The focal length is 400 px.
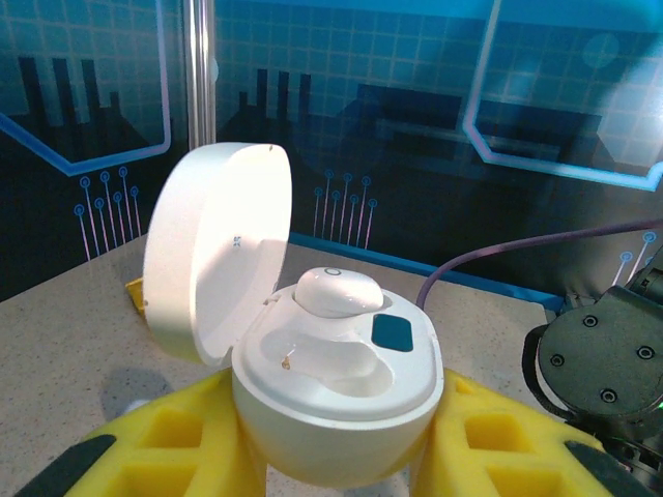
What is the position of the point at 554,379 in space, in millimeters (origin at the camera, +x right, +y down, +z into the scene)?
(115, 68, 206)

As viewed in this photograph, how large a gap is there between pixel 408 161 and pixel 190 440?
68.3cm

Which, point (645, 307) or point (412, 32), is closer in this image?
point (645, 307)

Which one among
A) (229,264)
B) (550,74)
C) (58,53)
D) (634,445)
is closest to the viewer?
(229,264)

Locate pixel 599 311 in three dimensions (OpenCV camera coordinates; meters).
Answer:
(0.139, 0.033, 0.208)

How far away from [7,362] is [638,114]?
862 mm

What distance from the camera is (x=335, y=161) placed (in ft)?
2.467

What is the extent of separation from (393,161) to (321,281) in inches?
25.79

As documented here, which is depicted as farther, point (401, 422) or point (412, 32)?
point (412, 32)

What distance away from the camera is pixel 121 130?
2.128 feet

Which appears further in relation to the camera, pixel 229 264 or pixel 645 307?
pixel 645 307

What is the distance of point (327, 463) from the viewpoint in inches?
2.46

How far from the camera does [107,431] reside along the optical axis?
62 mm

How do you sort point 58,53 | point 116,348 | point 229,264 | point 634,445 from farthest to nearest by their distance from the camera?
1. point 58,53
2. point 116,348
3. point 634,445
4. point 229,264

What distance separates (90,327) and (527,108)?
2.256 feet

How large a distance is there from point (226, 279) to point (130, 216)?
0.710 m

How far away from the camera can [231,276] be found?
0.082 metres

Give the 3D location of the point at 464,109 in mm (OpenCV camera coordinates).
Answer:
(214, -223, 646)

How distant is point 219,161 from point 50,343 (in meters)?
0.522

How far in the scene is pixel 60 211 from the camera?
1.898 feet

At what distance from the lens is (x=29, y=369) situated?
0.425 m

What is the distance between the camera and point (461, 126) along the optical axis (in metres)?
0.657

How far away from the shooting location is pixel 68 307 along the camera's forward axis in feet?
1.734
